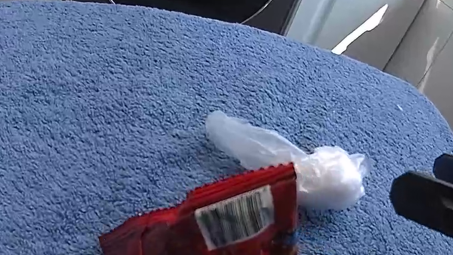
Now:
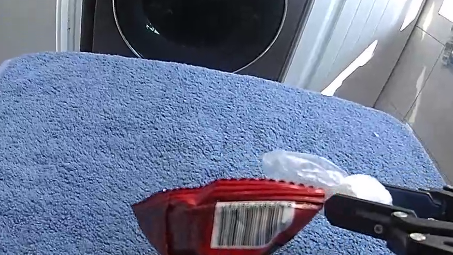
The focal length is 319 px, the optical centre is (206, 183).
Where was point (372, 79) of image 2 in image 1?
[380, 45]
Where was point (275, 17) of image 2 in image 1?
out of view
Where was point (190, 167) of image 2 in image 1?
[138, 149]
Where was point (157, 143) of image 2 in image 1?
[94, 112]
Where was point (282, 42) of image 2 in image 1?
out of view
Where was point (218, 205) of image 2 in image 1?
moved
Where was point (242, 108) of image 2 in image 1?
[227, 62]
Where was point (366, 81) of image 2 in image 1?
[374, 47]
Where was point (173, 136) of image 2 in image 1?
[119, 100]
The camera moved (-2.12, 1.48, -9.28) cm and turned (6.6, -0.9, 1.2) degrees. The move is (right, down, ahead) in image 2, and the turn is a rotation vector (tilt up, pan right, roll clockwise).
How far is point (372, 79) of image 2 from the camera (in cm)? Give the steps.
In image 1: (380, 45)
Lens distortion: too large to triangulate
Depth by eye ~ 100.6 cm
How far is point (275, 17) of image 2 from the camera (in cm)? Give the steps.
In image 1: out of view, so can't triangulate
Depth by eye ~ 79.8 cm
